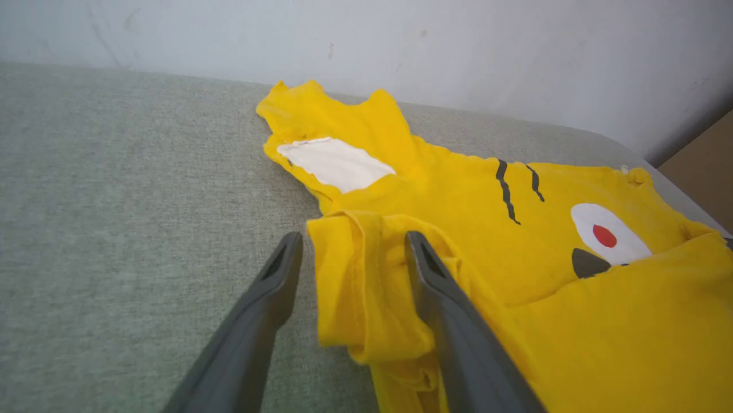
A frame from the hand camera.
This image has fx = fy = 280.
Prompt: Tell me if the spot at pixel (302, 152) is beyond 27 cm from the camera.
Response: No

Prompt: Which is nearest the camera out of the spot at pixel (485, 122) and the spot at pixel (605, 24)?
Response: spot at pixel (485, 122)

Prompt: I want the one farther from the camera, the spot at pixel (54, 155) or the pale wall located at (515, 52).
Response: pale wall located at (515, 52)

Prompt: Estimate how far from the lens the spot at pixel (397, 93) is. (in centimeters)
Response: 45.8

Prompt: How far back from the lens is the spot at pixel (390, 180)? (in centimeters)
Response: 17.3

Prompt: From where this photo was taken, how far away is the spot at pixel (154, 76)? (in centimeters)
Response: 22.8

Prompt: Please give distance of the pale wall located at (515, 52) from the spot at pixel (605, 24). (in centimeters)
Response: 16.4

